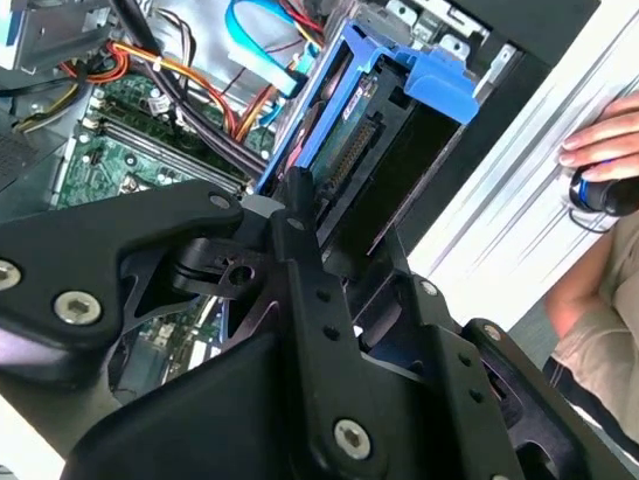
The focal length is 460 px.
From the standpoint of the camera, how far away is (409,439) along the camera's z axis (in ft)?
0.258

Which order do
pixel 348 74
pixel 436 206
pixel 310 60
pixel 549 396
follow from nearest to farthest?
pixel 549 396
pixel 348 74
pixel 436 206
pixel 310 60

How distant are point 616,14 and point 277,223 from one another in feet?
1.408

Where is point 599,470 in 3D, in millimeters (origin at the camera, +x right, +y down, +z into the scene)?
(53, 43, 88)

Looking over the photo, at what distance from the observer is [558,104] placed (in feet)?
1.419

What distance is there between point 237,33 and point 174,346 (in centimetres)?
36.1

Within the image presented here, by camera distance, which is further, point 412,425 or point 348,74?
point 348,74

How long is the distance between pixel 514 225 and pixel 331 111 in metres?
0.401

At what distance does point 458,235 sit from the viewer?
496 mm

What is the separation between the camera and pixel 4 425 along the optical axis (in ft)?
0.201

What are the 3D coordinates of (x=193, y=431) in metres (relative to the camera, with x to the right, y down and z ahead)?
(-0.017, 0.026, 0.062)

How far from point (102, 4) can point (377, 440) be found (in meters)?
0.362

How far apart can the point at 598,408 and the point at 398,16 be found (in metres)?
0.571

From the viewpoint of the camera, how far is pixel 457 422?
0.078m

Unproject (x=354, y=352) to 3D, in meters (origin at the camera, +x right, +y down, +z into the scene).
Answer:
(0.006, 0.020, 0.081)

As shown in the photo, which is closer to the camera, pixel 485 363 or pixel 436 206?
pixel 485 363

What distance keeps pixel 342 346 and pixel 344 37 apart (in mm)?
121

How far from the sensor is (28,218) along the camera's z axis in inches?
3.00

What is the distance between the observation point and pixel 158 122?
1.291 feet

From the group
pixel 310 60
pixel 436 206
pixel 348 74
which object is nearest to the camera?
pixel 348 74

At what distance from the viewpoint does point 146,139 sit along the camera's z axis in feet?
1.256

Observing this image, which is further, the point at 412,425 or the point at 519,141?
the point at 519,141

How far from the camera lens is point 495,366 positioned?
112 mm
